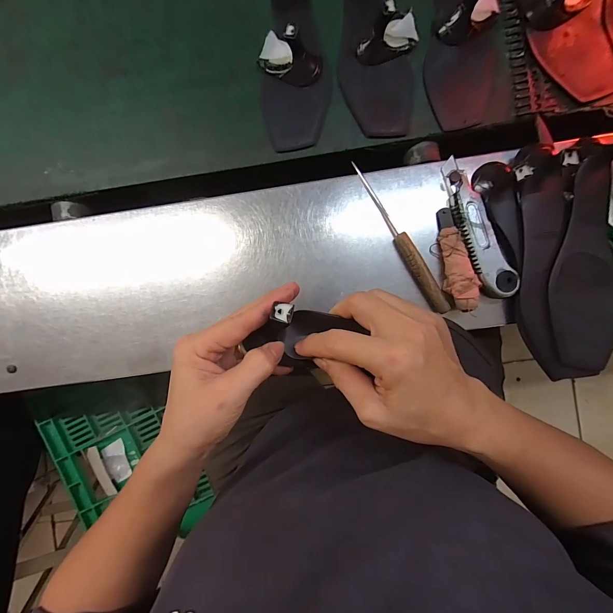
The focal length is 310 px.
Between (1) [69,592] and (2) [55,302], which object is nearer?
(1) [69,592]

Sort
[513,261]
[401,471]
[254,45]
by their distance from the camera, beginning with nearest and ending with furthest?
1. [401,471]
2. [513,261]
3. [254,45]

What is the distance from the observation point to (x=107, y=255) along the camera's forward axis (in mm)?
368

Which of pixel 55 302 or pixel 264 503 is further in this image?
pixel 55 302

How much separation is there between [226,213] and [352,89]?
0.22 m

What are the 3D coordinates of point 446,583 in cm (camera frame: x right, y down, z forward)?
(7.7, 15.2, 17.1)

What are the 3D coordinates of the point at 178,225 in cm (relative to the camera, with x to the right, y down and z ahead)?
(-15.2, -9.6, 37.0)

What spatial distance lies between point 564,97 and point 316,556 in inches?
20.84

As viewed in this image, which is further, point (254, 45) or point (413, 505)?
point (254, 45)

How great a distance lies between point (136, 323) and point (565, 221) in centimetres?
49.6

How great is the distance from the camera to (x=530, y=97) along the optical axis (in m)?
0.37

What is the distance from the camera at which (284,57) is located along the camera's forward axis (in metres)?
0.38

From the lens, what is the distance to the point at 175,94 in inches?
15.60

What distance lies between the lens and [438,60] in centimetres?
37.8

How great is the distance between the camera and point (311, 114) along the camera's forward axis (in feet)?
1.26

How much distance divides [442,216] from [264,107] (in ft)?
0.84

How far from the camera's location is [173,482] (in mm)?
236

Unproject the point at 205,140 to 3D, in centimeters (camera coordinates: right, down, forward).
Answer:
(-12.9, -21.2, 39.8)

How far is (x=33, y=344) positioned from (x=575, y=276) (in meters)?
0.62

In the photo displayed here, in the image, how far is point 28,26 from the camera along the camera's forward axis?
1.320 ft

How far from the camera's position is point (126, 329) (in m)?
0.37

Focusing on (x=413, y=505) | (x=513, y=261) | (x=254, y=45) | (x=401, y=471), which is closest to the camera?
(x=413, y=505)

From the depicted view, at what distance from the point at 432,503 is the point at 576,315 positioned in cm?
26.7
